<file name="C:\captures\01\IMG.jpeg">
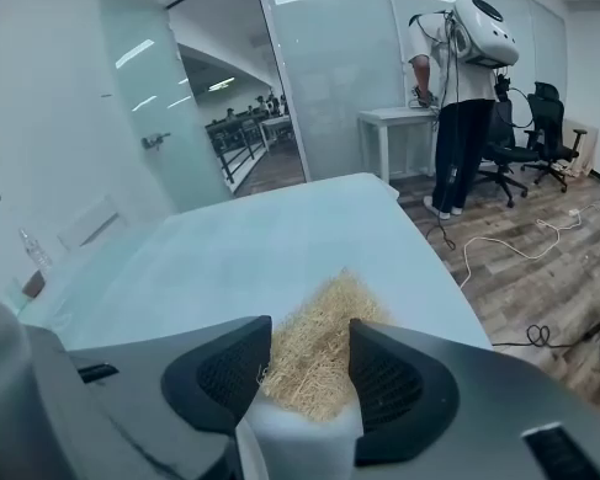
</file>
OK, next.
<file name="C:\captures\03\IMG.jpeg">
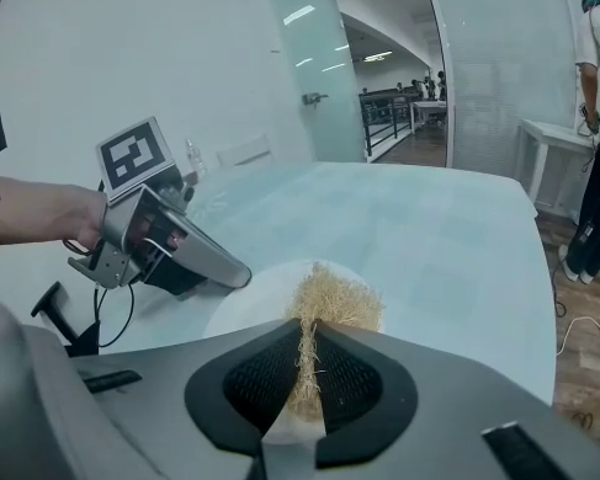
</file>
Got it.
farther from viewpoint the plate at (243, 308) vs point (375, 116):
point (375, 116)
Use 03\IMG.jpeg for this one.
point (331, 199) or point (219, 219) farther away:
point (219, 219)
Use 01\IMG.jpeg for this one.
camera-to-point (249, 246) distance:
0.219 m
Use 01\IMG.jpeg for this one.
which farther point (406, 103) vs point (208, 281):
point (406, 103)
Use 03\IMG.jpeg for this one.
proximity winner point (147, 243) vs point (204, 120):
point (147, 243)
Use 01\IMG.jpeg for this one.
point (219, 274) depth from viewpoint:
0.194 m
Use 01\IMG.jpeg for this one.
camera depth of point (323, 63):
1.115 m
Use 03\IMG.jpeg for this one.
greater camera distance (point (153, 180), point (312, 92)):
point (312, 92)
